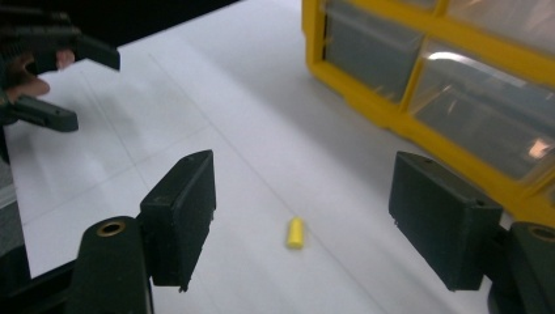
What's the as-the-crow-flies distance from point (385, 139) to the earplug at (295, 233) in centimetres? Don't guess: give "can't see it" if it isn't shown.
14.4 cm.

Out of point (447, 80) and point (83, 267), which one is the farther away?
Point (447, 80).

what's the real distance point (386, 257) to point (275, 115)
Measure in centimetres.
18.5 cm.

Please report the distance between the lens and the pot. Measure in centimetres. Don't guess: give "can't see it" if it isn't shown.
can't see it

